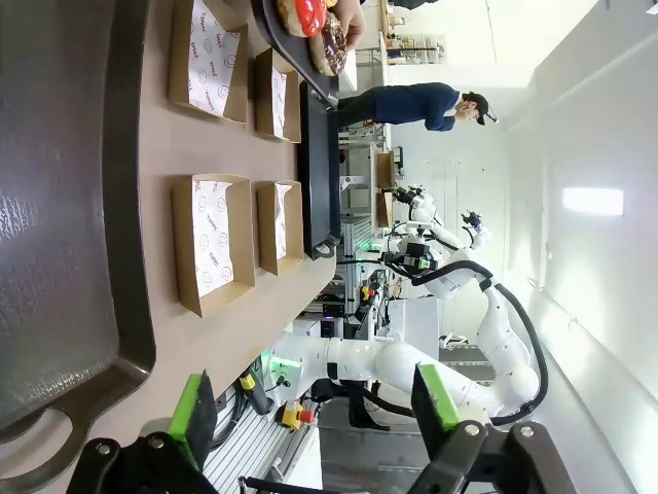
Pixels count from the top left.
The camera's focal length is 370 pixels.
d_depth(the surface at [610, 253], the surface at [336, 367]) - 48.6 inches
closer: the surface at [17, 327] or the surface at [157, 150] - the surface at [17, 327]
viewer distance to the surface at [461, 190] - 179.0 inches
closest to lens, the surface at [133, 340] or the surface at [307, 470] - the surface at [133, 340]
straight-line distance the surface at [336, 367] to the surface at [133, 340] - 29.2 inches
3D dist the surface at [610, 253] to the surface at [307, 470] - 100.3 inches
